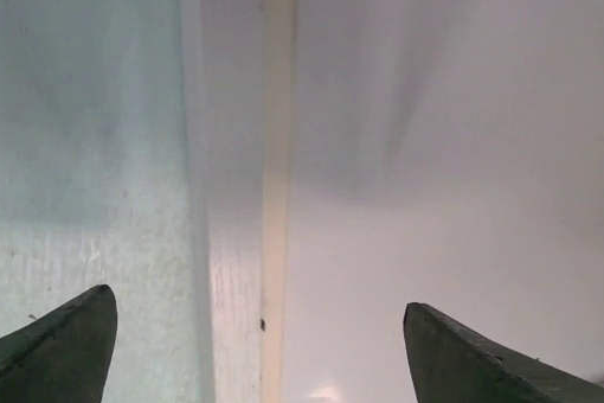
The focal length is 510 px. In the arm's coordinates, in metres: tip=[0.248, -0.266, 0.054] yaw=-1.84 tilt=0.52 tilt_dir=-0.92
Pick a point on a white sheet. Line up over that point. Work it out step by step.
White sheet: at (494, 208)
Going straight down, the gripper lands at: (230, 269)
Error right in the image ~ 0.116 m
Error up in the image ~ 0.004 m
Image right, in the arm's axes = (cos(yaw), sin(yaw)) = (cos(-1.84), sin(-1.84)) = (-0.266, -0.964)
Image up, in the arm's axes = (-sin(yaw), cos(yaw)) = (0.964, -0.266)
Move = error right * image right + error up * image up = 0.116 * (-0.266, -0.964) + 0.004 * (0.964, -0.266) = (-0.027, -0.113) m
New position = tip + move = (0.248, -0.266) + (-0.027, -0.113) = (0.221, -0.379) m
Length of the move = sqrt((-0.027)**2 + (-0.113)**2) = 0.116 m
Already lined up (within 0.02 m)? 0.116 >= 0.02, so no
